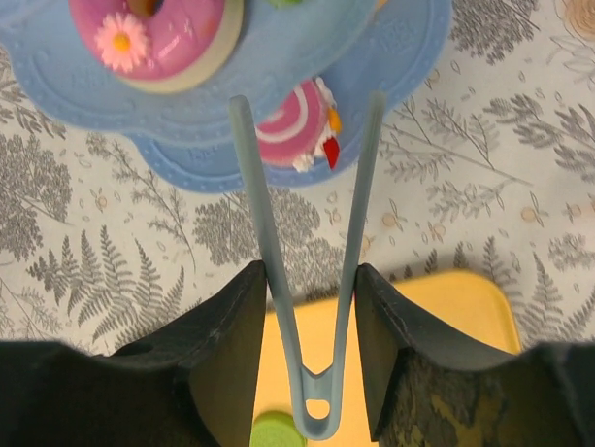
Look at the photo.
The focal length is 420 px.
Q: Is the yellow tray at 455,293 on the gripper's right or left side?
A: Right
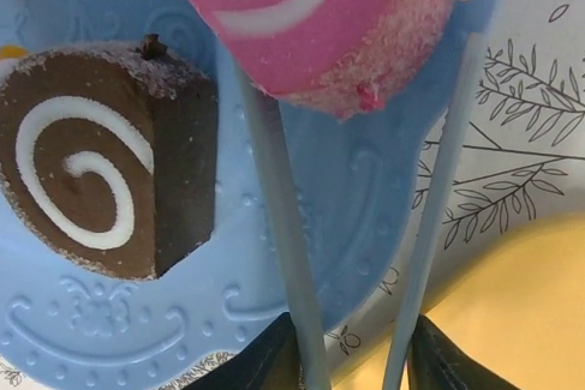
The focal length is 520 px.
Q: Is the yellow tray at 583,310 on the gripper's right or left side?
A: Right
